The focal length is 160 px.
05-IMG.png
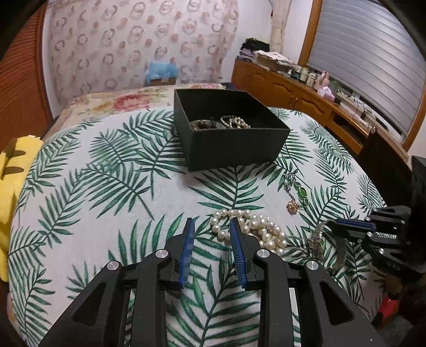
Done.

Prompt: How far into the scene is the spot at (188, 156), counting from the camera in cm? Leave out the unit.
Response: 17.2

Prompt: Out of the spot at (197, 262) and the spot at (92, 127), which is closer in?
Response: spot at (197, 262)

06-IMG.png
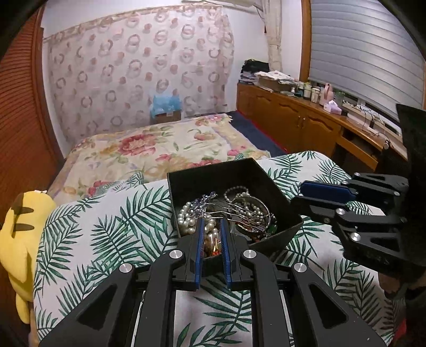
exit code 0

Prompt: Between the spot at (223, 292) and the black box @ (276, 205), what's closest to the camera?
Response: spot at (223, 292)

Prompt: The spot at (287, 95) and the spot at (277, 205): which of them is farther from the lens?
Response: spot at (287, 95)

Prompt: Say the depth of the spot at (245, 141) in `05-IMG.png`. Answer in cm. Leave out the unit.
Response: 17.5

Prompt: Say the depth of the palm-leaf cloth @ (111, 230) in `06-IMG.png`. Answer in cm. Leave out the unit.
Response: 20.2

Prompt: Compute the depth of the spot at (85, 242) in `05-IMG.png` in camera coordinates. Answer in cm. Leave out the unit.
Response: 11.2

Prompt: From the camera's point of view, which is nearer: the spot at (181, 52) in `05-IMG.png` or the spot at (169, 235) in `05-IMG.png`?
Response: spot at (169, 235) in `05-IMG.png`

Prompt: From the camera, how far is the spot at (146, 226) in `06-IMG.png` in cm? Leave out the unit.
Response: 21.1

